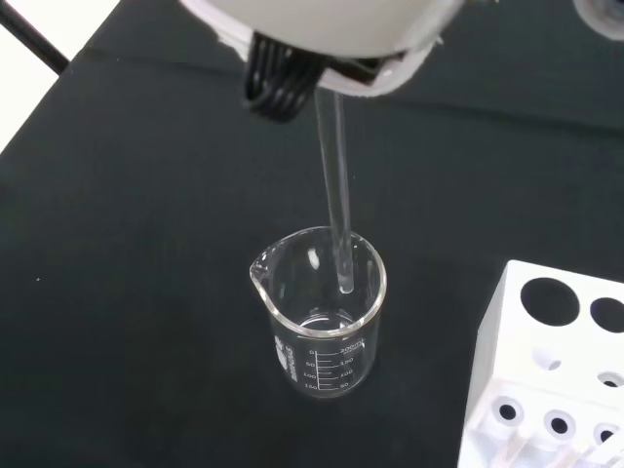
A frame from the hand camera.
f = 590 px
How far is the spot at (95, 220) from me, looking through this camera in cm? 47.1 cm
From the camera, how far is the spot at (13, 372) in cm? 39.9 cm
What's the z-distance of the spot at (595, 289) from the camera in cm? 32.4 cm
What's the z-distance of the spot at (448, 215) from the camera in cm? 46.4 cm
depth from camera for the spot at (129, 238)
(in cm) 46.0 cm
